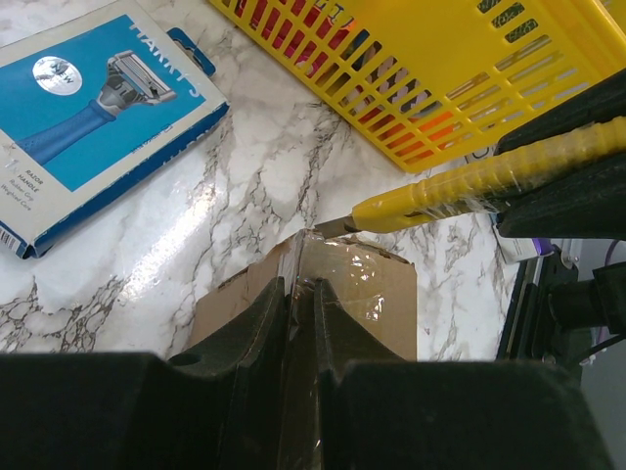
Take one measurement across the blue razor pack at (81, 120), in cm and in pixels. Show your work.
True size: about 12.1 cm
Edges: (22, 40), (130, 186)
Apparent size = sqrt((130 - 22)^2 + (186 - 40)^2) = 182 px
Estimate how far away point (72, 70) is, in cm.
27.7
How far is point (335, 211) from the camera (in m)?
0.398
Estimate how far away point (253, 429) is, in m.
0.073
